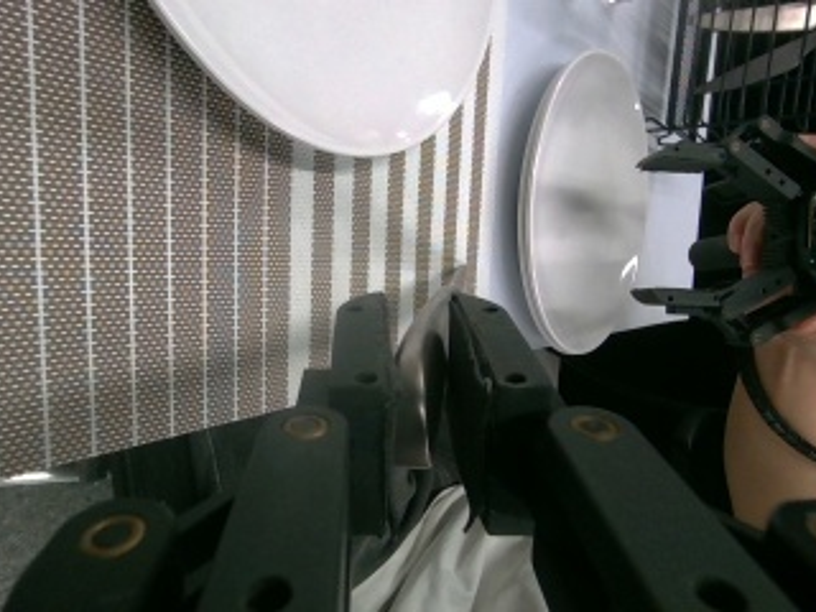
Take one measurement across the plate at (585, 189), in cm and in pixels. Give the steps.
True size: about 19.6 cm
Opposite edges: (566, 350), (601, 51)
Size in pixels = sqrt((601 - 566)^2 + (350 - 51)^2) = 301 px
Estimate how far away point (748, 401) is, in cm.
44.3
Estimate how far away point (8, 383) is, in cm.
14.9
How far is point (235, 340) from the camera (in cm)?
20.3
